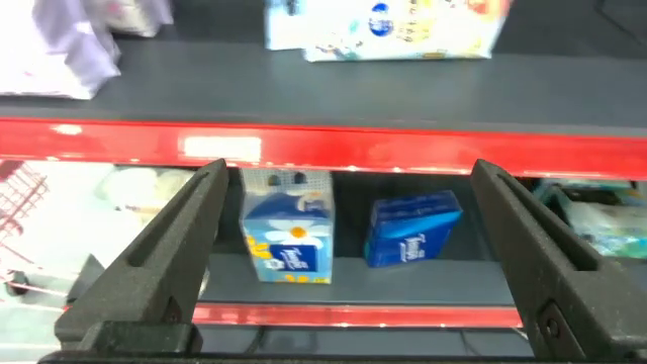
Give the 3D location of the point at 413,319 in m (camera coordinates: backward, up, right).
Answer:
(-0.607, -0.244, 0.164)

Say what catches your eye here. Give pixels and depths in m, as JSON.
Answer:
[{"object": "tissue box", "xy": [288, 238], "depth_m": 0.514}, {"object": "blue pack", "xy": [410, 228], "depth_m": 0.560}]

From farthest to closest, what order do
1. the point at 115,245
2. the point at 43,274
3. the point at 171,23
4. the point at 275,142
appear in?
the point at 43,274 → the point at 115,245 → the point at 171,23 → the point at 275,142

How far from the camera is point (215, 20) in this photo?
443 mm

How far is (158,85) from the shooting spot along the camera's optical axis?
33.0cm

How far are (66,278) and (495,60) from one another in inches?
52.75

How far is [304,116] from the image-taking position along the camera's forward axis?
297 mm

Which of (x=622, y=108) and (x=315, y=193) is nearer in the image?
(x=622, y=108)

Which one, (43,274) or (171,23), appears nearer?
(171,23)

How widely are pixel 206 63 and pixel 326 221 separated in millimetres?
259

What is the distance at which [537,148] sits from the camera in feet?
0.974

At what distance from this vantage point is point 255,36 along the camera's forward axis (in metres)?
0.407

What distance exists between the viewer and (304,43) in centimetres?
35.9

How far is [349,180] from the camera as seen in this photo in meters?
0.781

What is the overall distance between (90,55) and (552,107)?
1.437 feet

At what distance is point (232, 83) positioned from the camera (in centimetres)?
33.3

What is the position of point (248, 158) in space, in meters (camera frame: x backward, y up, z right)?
(-0.304, 0.023, -0.068)

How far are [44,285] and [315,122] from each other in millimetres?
1266
